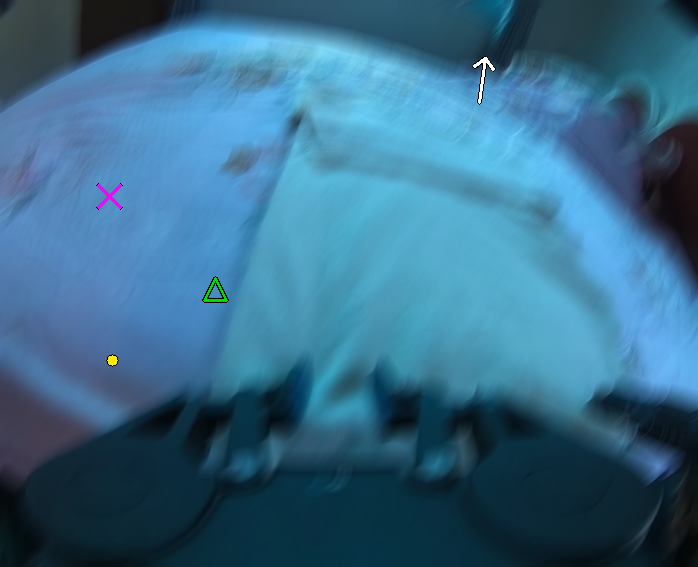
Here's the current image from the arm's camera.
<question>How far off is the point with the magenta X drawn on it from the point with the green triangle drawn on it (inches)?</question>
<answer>5.5 inches</answer>
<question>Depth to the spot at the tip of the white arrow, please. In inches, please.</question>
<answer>57.8 inches</answer>
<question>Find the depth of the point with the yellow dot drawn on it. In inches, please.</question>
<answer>5.2 inches</answer>
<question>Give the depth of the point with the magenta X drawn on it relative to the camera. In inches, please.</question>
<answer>8.0 inches</answer>
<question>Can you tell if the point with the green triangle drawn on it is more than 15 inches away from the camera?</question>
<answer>nope</answer>
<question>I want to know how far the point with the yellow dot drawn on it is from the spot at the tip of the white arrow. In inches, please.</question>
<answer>88.8 inches</answer>
